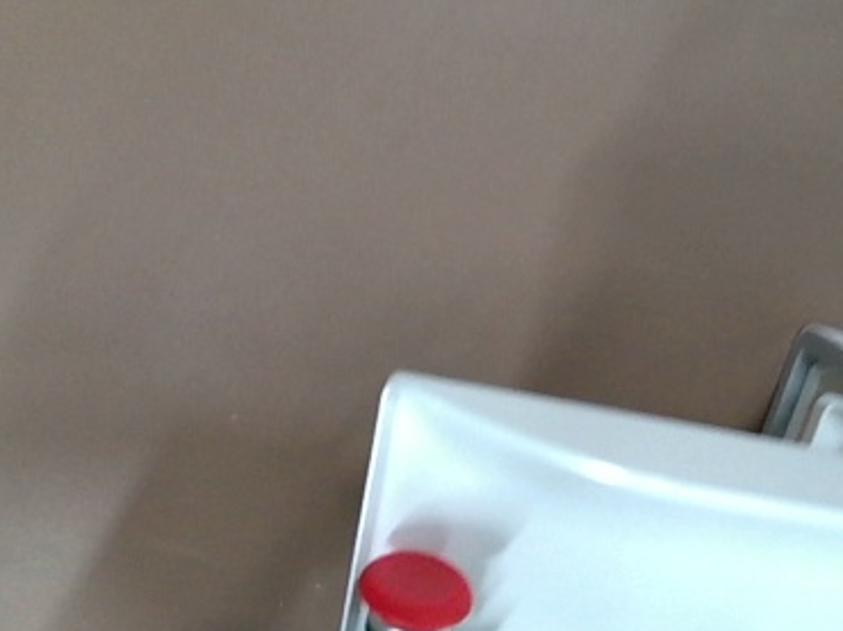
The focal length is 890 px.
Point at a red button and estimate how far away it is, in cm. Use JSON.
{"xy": [418, 595], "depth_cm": 28.4}
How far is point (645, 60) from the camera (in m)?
0.41
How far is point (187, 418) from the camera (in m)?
0.48
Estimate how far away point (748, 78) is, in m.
0.41
